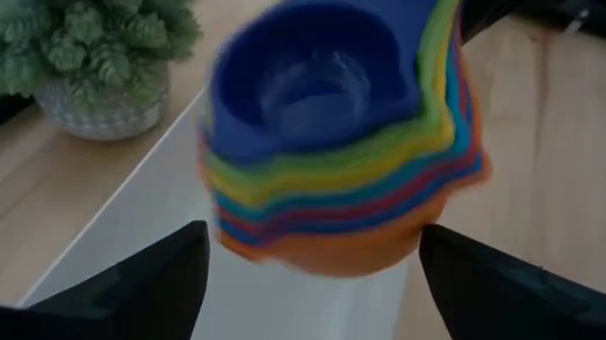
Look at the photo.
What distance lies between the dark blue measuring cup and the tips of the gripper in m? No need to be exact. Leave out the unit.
0.05
